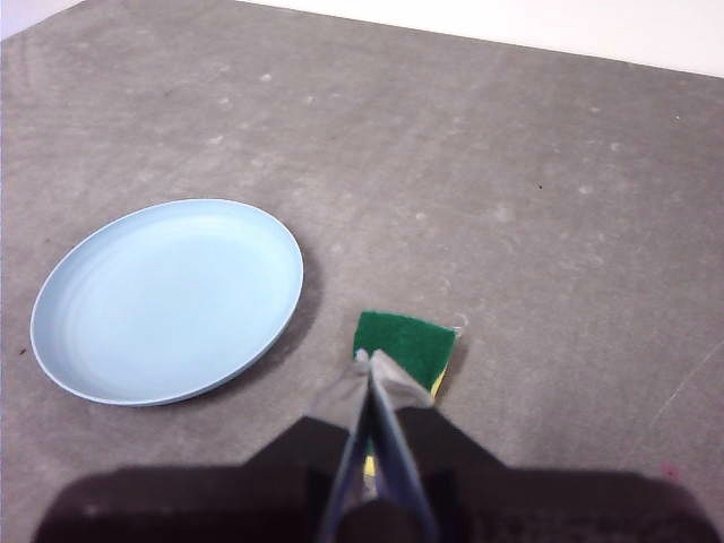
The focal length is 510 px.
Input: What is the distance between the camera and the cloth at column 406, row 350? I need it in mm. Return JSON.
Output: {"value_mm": 333}
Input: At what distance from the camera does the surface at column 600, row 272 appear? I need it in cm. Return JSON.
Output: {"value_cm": 41.9}
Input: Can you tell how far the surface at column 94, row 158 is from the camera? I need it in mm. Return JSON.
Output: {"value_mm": 547}
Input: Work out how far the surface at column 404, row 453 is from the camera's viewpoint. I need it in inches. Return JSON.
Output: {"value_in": 3.3}
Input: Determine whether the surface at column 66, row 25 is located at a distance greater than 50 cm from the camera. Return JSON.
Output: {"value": true}
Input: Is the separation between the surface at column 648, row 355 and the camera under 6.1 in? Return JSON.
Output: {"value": false}
